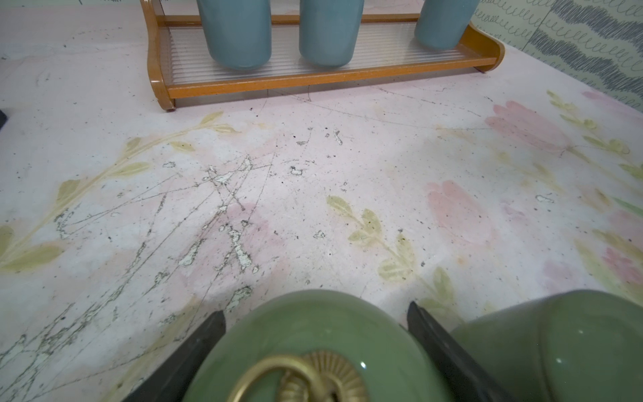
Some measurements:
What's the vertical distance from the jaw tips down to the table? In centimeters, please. ~5.2 centimeters
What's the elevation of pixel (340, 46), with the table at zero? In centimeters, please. ~4.4 centimeters
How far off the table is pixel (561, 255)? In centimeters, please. ~0.0 centimeters
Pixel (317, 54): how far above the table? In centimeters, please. ~3.4 centimeters
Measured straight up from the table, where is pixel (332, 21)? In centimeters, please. ~6.8 centimeters
